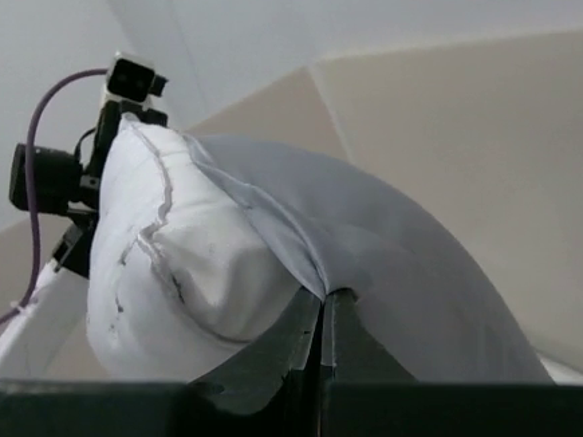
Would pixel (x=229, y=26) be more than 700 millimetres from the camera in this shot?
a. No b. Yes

b

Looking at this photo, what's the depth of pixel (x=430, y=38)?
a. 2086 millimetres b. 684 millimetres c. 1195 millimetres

b

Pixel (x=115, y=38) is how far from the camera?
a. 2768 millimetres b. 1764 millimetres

b

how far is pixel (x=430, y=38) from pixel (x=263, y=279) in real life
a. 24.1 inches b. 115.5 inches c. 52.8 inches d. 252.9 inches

a

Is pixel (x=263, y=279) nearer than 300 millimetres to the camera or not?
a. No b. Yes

b

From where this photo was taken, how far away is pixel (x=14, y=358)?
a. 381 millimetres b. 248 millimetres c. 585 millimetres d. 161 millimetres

c

